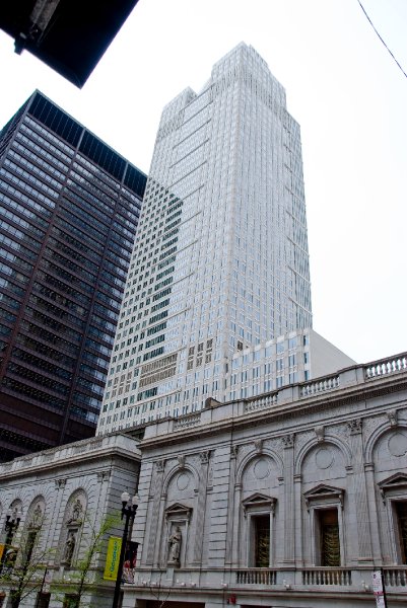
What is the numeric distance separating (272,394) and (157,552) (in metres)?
11.9

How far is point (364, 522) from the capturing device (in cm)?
2373

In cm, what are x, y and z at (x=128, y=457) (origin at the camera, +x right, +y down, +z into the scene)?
(-564, 1155, 3944)

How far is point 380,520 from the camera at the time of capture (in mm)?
23438

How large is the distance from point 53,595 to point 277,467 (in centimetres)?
2079

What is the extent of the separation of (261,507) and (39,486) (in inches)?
976

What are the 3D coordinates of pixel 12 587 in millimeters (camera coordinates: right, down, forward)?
(-14816, 22028, 40781)

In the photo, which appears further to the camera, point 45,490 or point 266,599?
point 45,490

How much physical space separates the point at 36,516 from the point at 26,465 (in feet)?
21.9

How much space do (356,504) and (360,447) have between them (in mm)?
2619

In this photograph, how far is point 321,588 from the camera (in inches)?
921

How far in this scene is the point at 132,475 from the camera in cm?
3962

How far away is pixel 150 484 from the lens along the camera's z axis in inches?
1364

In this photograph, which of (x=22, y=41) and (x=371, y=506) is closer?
(x=22, y=41)

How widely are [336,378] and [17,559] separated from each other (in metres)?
30.8

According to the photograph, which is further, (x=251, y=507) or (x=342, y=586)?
(x=251, y=507)

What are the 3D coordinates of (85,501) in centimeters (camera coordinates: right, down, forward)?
(-889, 1491, 3966)

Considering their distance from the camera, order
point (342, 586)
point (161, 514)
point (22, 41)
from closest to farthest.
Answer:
point (22, 41), point (342, 586), point (161, 514)

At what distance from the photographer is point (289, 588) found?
24.4 m

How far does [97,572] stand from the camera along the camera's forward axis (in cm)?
3522

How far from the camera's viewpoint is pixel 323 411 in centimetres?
2769

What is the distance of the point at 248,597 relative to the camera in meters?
25.9

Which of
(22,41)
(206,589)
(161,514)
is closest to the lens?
(22,41)
